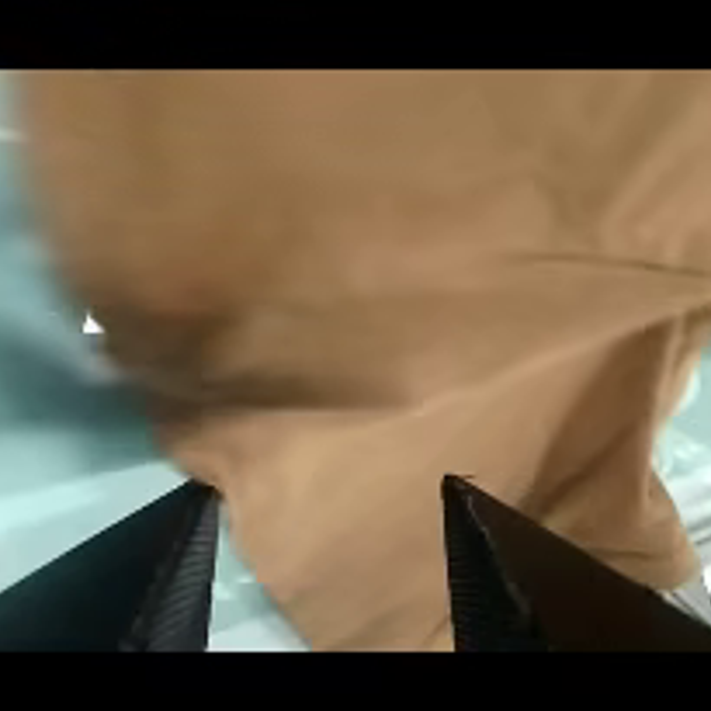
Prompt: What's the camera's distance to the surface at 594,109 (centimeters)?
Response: Around 18.6 centimeters.

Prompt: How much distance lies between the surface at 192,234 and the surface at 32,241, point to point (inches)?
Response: Around 1.1 inches.

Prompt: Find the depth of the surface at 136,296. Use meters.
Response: Around 0.143 meters.

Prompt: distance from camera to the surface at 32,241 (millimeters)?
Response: Around 125 millimeters.

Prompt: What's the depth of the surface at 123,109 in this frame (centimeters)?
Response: Around 12.3 centimeters.

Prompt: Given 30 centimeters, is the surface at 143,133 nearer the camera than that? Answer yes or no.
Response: Yes.

